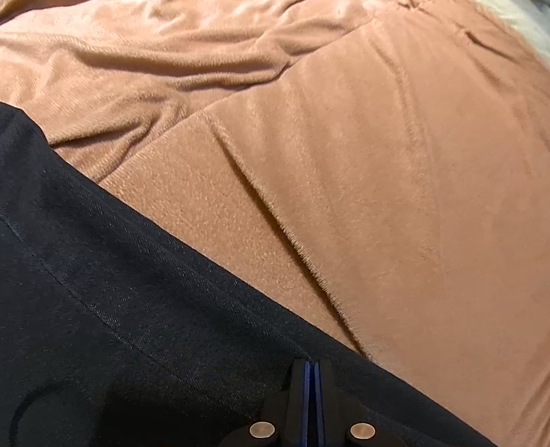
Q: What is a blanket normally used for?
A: It is normally used to keep someone warm.
Q: From the camera, how far is the surface at column 297, row 324? In m, please. Leave out the unit.
A: 0.128
Q: Farther one, the surface at column 102, row 415 or the surface at column 430, row 83?
A: surface at column 430, row 83
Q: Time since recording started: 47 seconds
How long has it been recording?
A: It has been recording for 47 seconds.
Q: What's the camera's distance to the surface at column 118, row 122? In m, please. Leave out the unit.
A: 0.158
Q: What's nearer the camera in this picture, the orange-brown blanket at pixel column 407, row 164 or the surface at column 263, row 270?
A: surface at column 263, row 270
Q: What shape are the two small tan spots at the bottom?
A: They are round, slightly oval.
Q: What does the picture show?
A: A dark piece of fabric lies against a soft, wrinkled orange-brown blanket, with part of a gripper at the bottom edge.
